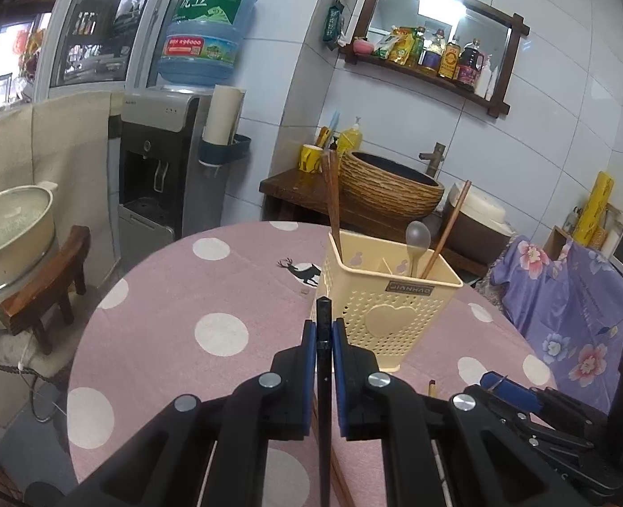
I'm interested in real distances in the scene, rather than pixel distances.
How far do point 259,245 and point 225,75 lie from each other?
2.027 ft

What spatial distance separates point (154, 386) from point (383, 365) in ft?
0.906

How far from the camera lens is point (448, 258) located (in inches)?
30.57

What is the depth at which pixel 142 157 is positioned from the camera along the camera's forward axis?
74.3 centimetres

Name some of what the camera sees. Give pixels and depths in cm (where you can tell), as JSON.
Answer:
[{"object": "pink polka-dot table", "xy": [198, 288], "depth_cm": 38.1}, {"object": "woven basin", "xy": [390, 189], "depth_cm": 78.9}, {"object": "cream utensil holder", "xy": [386, 310], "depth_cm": 26.2}, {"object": "pot", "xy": [6, 234]}, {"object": "black chopstick", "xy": [323, 404]}]

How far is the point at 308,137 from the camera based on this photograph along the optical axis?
1.131m

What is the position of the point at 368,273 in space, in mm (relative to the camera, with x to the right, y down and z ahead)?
(48, 17, 231)

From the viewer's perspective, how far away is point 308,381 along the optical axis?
0.258 feet

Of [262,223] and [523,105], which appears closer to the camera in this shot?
[262,223]

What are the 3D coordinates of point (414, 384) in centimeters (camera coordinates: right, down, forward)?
(13.8, 17.6, 32.1)

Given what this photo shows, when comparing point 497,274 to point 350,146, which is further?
point 350,146

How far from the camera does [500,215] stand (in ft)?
2.181

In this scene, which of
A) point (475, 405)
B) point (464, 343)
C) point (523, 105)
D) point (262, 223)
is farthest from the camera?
point (523, 105)

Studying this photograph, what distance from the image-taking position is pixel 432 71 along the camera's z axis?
850mm

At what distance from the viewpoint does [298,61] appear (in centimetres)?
73.0

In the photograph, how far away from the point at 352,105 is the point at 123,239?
111.2 centimetres

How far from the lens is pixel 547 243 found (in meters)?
1.011

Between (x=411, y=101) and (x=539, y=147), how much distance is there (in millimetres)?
655
